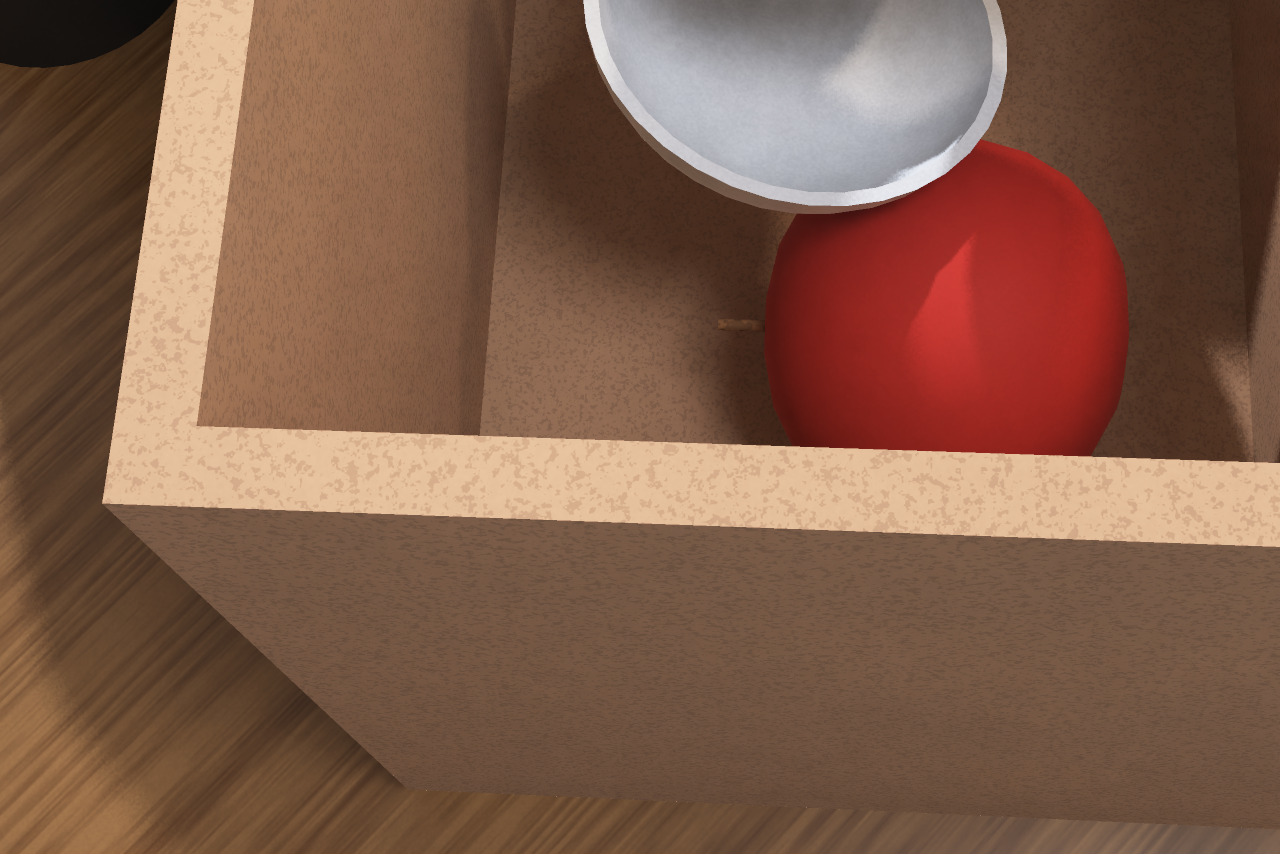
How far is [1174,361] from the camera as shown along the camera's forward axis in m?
0.454

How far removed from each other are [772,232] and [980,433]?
10.8cm

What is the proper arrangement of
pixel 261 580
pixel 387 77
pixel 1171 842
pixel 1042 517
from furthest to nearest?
1. pixel 1171 842
2. pixel 387 77
3. pixel 261 580
4. pixel 1042 517

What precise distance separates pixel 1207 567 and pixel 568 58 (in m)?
0.297

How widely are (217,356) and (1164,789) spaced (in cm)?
22.5

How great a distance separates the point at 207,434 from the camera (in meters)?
0.228

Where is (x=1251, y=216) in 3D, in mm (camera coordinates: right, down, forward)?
(144, -50, 455)

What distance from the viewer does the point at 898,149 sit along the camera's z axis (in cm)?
39.4

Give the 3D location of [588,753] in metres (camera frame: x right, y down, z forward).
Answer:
(-0.010, 0.063, 0.374)

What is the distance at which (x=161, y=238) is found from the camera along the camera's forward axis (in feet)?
0.775

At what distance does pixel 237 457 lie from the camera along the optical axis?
0.743ft

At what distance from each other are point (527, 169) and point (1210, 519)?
0.940ft

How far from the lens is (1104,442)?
0.448 metres

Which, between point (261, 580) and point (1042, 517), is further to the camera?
point (261, 580)

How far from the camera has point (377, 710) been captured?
34.2 cm

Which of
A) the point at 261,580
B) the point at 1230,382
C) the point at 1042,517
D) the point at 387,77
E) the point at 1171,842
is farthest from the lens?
the point at 1230,382

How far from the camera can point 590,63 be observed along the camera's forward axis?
0.488m

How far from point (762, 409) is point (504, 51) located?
0.111m

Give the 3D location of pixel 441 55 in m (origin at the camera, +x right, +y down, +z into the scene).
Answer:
(-0.040, -0.075, 0.387)

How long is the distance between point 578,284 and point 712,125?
8.5 cm

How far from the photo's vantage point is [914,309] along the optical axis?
0.376 meters

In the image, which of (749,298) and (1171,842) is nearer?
(1171,842)
